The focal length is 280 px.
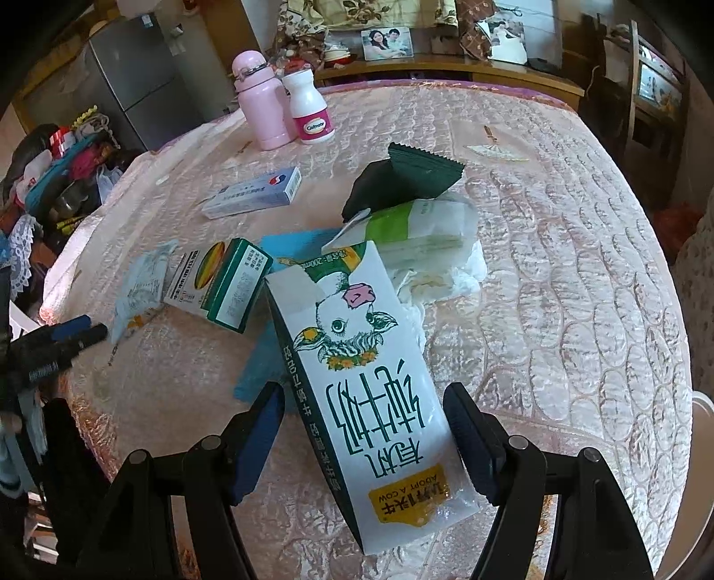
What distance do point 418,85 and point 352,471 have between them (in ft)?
2.128

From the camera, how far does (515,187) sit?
0.205 meters

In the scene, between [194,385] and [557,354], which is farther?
[194,385]

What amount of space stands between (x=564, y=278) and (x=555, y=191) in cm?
11.4

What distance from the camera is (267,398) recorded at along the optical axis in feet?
0.328

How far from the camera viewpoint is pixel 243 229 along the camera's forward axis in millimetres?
245

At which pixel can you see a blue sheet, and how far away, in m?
(290, 250), 0.175 m

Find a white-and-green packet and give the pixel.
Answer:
(420,223)

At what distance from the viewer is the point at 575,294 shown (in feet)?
0.471

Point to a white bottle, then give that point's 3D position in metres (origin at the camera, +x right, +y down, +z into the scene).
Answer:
(308, 109), at (-0.066, -0.265, 0.275)

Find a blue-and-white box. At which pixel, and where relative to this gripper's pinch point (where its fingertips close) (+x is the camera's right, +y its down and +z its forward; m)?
(255, 192), offset (-0.108, -0.163, 0.117)

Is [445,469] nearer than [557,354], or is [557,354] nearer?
[445,469]

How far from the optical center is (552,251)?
16.4 cm

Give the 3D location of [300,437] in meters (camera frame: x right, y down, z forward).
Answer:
(-0.033, 0.066, 0.138)

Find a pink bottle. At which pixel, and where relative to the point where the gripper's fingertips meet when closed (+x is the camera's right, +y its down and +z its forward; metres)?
(259, 103), offset (-0.139, -0.329, 0.145)

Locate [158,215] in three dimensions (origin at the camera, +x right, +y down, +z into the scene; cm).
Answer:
(-33.0, -16.7, 34.0)

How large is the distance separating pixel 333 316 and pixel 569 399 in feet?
0.441

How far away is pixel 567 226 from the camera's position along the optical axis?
17.2cm

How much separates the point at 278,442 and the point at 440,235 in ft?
0.451

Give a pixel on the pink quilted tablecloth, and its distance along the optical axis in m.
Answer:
(558, 277), 0.153 m

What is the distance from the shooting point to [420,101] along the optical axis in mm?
356

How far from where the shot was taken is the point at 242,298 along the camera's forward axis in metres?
0.146

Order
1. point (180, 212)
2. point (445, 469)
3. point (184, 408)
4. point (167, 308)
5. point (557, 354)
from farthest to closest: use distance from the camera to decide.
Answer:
point (180, 212), point (167, 308), point (184, 408), point (557, 354), point (445, 469)
